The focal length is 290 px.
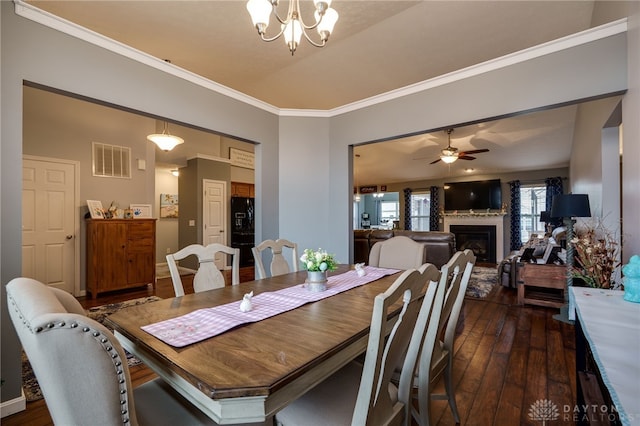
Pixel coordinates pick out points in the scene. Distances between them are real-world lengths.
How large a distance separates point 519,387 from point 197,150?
653 cm

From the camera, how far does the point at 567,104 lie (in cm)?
230

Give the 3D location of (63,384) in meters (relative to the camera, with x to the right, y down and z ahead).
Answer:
(-0.61, 0.41, 0.68)

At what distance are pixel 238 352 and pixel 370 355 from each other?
0.44 m

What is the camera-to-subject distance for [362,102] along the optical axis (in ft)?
11.2

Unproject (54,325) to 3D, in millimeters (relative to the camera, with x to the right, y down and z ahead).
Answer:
(-600, 254, 647)

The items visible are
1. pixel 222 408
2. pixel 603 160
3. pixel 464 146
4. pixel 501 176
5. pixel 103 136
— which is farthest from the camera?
pixel 501 176

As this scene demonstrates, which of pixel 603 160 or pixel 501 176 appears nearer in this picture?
pixel 603 160

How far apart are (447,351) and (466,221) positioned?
793 centimetres

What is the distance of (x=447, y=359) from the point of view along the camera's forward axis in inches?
64.6

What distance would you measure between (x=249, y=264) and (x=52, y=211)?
11.8ft

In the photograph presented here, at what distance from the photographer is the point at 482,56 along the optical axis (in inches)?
137

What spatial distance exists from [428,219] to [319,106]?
6237mm

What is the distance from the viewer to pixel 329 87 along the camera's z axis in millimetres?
4277

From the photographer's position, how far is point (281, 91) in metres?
4.44

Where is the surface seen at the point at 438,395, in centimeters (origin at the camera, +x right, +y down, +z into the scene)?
(65, 101, 158)

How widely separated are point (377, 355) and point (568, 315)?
11.9 feet

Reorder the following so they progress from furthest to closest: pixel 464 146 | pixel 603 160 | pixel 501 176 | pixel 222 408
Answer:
pixel 501 176 → pixel 464 146 → pixel 603 160 → pixel 222 408

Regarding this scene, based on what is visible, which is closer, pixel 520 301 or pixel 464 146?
pixel 520 301

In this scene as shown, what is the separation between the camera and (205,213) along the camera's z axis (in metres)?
6.29

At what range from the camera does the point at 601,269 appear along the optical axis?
6.61 feet

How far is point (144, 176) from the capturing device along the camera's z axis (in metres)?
5.07

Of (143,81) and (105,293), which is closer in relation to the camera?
(143,81)
